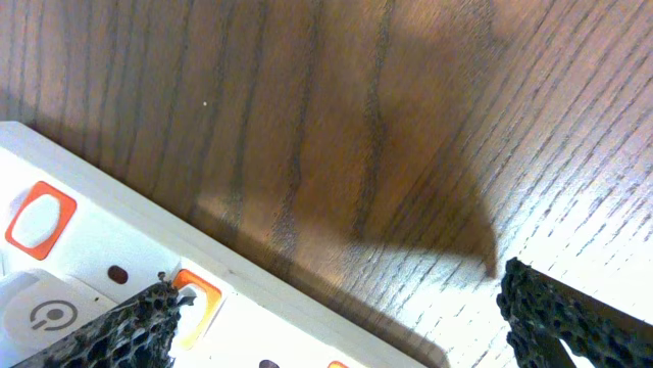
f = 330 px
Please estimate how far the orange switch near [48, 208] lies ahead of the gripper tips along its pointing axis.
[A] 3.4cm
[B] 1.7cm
B
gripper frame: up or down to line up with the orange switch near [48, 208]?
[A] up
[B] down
A
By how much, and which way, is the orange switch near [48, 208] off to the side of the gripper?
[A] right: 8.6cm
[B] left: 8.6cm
B
